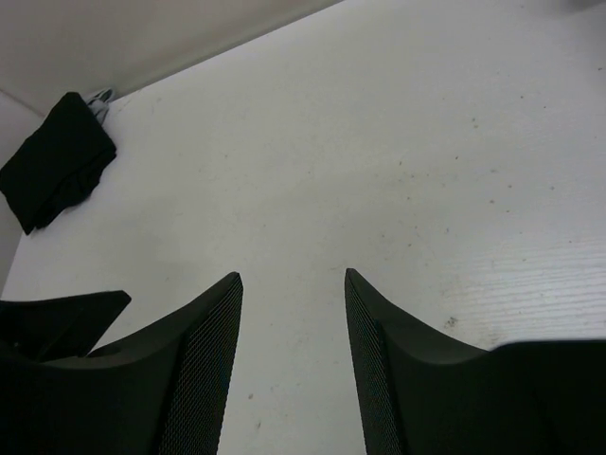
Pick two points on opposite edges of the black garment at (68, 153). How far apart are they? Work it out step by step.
Real size ≈ 21.8 cm
Endpoints: (16, 215), (97, 120)
Apparent size = √((97 - 16)² + (215 - 120)²) = 125 px
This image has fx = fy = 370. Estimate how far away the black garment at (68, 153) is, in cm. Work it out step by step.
Depth = focal length · real size / apparent size = 370 · 21.8 / 125 = 64.5 cm
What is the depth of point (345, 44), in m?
0.467
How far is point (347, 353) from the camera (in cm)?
33.0
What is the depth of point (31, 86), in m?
0.727
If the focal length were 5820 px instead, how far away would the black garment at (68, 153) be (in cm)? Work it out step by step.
Depth = focal length · real size / apparent size = 5820 · 21.8 / 125 = 1015.0 cm
